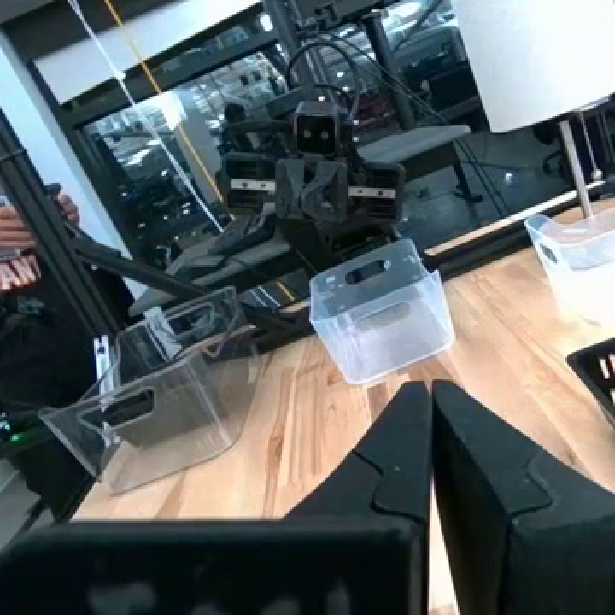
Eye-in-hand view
Q1. Estimate the distance from the camera to the frosted white basket @ [378, 308]. Give it in cm. Leave out the unit.
A1. 54.4

Q2. need width of the frosted white basket @ [378, 308]
Give it in cm. Leave out the unit.
A2. 13.3

Q3. Tell me the distance from the viewpoint to the table @ [310, 436]. Give it in cm. Leave out the unit.
A3. 51.3

Q4. Could you work out the distance between the table @ [310, 436] and the frosted white basket @ [378, 308] (cm)? Leave out the unit.
A4. 13.9

